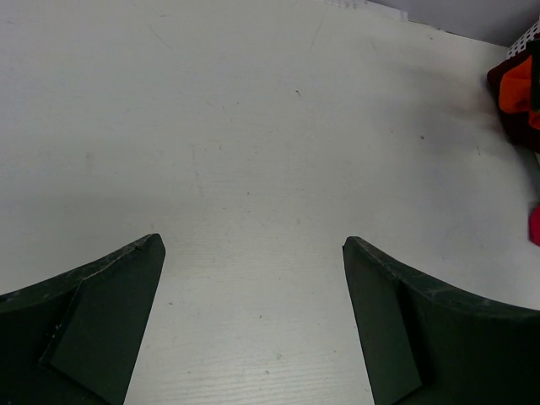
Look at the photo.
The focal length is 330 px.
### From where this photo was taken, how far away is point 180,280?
33.9cm

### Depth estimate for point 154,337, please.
31.9cm

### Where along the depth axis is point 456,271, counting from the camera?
45.1cm

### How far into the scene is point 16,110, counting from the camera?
33.4cm

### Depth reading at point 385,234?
43.1cm

